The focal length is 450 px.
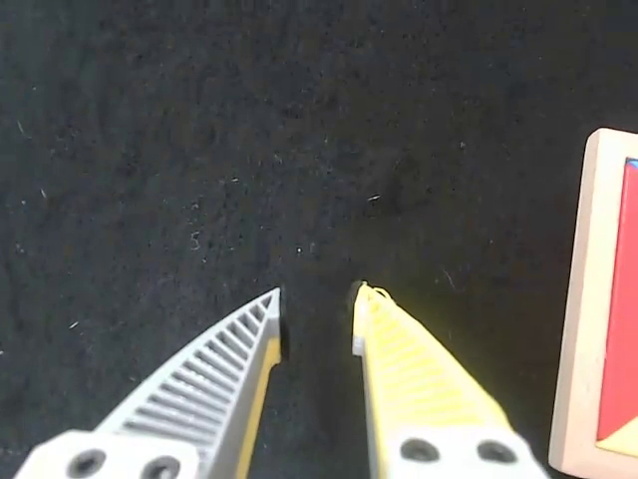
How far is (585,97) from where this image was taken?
0.18m

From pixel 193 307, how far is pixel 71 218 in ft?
0.20

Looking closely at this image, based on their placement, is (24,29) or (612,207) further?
(24,29)

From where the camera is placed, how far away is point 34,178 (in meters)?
0.18

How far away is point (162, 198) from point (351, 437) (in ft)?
0.36

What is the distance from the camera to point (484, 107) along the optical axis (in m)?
0.18

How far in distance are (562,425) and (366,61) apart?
0.15 m

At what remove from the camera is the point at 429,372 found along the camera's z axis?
0.10 metres

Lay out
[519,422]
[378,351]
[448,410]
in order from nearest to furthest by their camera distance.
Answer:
1. [448,410]
2. [378,351]
3. [519,422]

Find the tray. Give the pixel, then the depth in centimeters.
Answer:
[578,300], 15.8 centimeters

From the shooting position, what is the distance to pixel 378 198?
0.17 meters

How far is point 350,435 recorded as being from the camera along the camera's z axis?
0.15m

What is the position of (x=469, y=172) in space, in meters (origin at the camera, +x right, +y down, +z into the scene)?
(0.062, -0.024, 0.175)

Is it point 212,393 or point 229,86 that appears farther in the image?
point 229,86

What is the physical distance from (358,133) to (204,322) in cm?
9.3

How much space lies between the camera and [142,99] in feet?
0.61

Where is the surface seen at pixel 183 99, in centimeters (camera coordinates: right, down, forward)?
(-5.0, -5.4, 18.5)

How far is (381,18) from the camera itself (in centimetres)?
19.0
